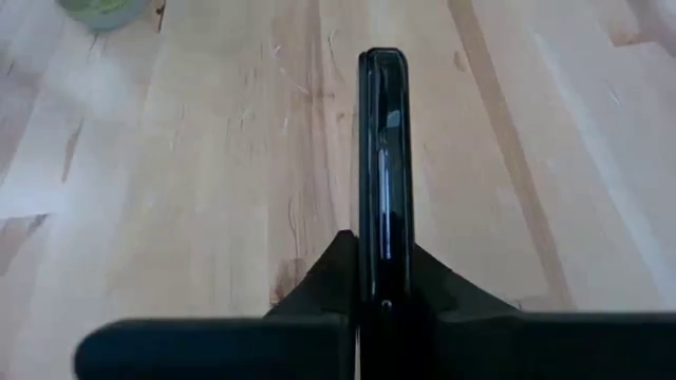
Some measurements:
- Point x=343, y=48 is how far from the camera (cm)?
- 24.2 centimeters
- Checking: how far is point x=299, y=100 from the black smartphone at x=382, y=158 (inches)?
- 6.3 inches
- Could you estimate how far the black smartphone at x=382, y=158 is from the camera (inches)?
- 3.1 inches
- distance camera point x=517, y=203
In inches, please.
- 6.9 inches
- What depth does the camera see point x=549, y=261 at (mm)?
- 161 millimeters
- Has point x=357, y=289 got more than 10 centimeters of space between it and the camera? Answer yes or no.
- no
